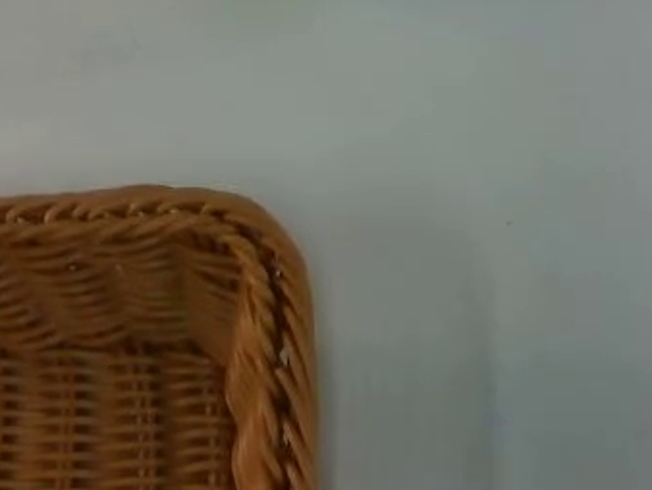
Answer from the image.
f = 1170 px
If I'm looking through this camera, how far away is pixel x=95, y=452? 14.4 inches
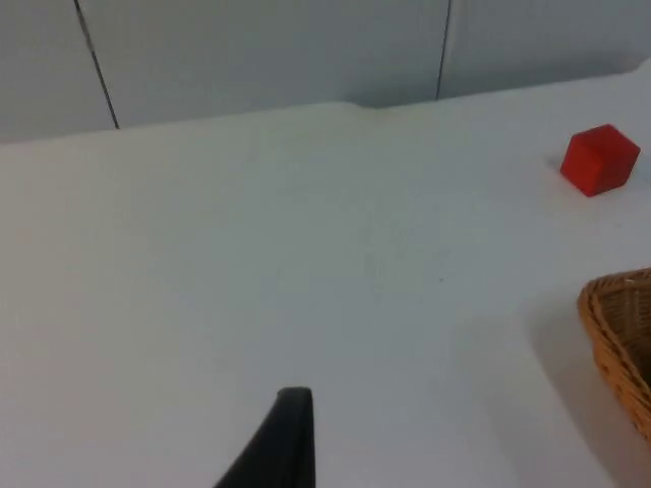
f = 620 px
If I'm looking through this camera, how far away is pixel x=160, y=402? 19.3 inches
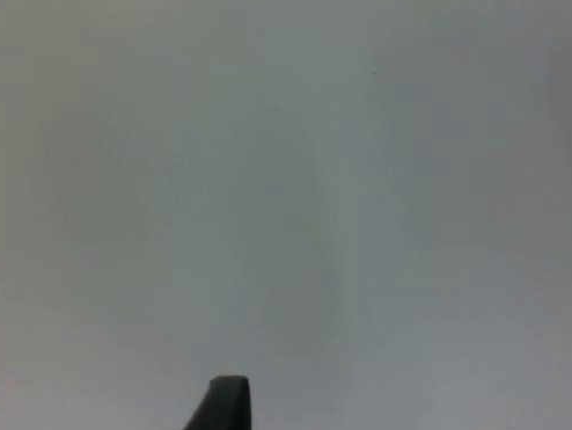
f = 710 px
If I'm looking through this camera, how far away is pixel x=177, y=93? 12.1 inches
